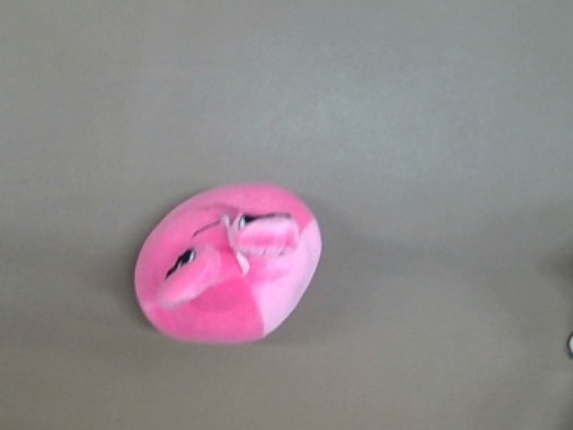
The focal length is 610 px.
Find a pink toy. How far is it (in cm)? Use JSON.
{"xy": [225, 269], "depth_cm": 52.1}
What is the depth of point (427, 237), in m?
0.674
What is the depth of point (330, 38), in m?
0.639
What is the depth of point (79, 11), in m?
0.630
